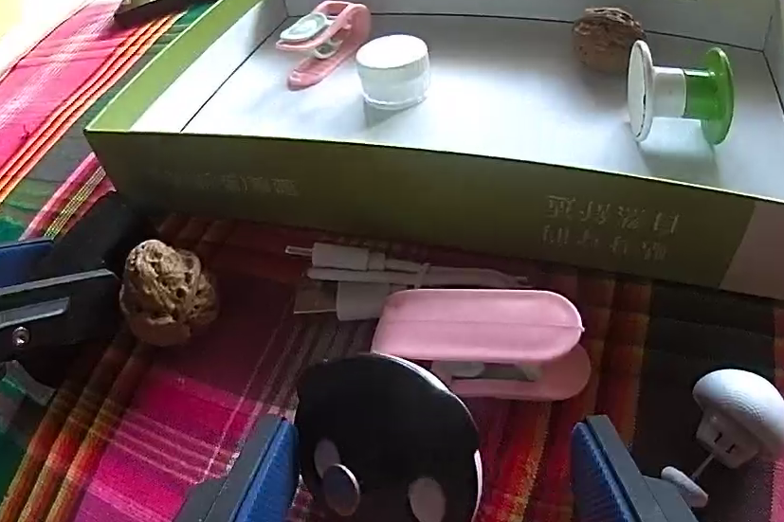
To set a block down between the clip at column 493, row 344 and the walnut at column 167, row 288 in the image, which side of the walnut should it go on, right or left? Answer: Right.
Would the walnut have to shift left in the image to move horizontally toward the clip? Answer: No.
